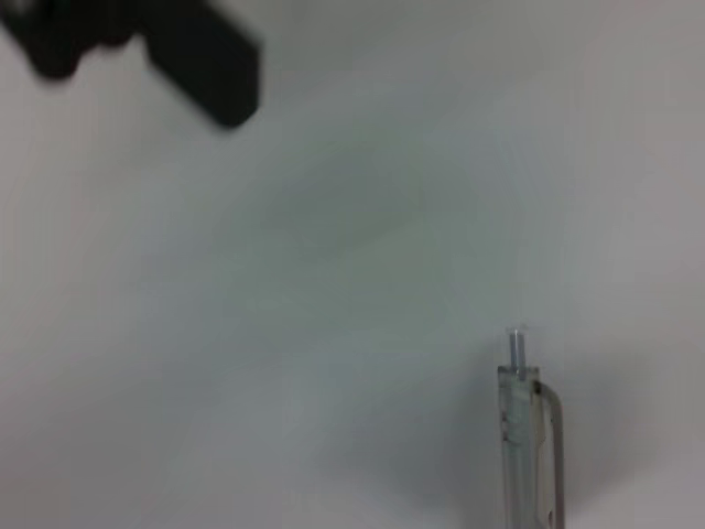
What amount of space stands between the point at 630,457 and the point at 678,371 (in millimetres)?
30

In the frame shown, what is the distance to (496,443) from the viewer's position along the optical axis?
20.5cm

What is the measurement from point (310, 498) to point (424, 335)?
62 millimetres

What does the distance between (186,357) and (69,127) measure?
0.309 feet

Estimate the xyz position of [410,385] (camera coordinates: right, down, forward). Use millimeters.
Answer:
(16, 38, 211)

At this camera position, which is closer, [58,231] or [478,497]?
[478,497]

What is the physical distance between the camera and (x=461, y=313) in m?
0.213

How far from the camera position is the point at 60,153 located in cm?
23.8

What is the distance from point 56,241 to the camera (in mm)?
232

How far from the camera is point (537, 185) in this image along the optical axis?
219 millimetres

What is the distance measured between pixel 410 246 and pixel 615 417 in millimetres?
81

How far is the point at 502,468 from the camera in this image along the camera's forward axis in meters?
0.203

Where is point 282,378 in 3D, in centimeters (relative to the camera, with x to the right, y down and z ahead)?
(-2.5, 3.6, 21.5)

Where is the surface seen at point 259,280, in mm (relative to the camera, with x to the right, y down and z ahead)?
(-33, 5, 222)

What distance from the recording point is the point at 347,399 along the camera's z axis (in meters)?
0.212

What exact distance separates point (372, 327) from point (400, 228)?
0.034 meters

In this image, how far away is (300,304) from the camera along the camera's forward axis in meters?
0.219

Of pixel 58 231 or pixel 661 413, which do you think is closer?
pixel 661 413

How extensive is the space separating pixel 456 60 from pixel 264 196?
0.264 feet

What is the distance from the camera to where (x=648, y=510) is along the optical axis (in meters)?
0.197

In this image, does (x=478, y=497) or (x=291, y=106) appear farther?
(x=291, y=106)
